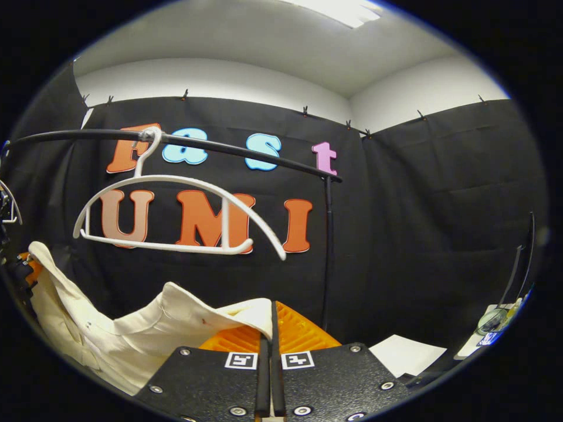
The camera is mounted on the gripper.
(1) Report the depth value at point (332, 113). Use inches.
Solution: 84in
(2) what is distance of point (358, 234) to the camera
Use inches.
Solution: 46in
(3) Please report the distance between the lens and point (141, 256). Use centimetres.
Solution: 70cm
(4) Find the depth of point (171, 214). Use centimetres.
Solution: 78cm
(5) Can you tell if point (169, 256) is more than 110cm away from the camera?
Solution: nope
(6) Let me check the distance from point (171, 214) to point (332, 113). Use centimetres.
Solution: 236cm
